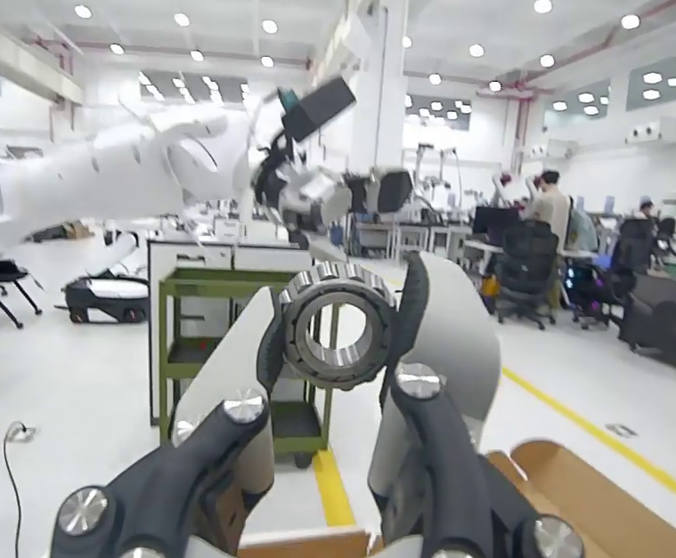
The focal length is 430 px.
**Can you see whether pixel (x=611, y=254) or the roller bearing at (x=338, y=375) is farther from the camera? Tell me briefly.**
Pixel (x=611, y=254).

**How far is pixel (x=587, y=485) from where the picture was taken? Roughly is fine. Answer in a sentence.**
It's about 0.5 metres away.

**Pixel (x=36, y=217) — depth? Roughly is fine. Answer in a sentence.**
It's roughly 0.5 metres from the lens.

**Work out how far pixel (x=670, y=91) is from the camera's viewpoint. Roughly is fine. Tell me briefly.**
5.2 metres, roughly.

